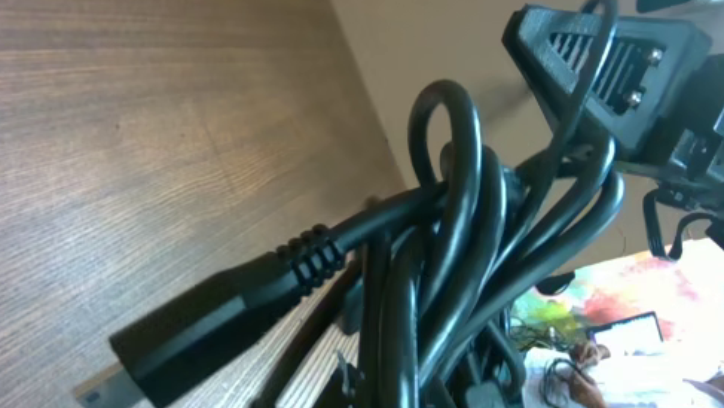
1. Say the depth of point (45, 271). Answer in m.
Around 0.277 metres.
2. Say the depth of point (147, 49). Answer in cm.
Around 40.2 centimetres.
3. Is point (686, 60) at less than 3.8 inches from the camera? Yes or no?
No.
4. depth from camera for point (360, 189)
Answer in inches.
Around 27.9 inches.
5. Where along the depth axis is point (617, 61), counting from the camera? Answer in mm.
Around 215 millimetres.
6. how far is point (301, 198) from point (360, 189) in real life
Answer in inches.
Around 6.9 inches.
